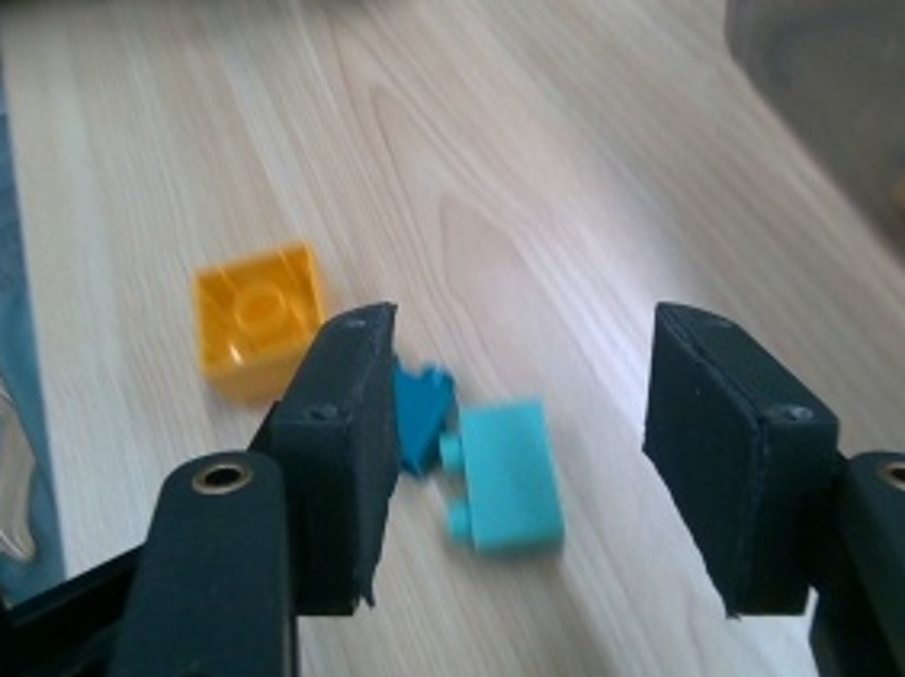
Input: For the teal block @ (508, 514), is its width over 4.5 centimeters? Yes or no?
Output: no
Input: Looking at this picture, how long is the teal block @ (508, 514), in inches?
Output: approximately 1.2 inches
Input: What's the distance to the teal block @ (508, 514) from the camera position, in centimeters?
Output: approximately 14.7 centimeters
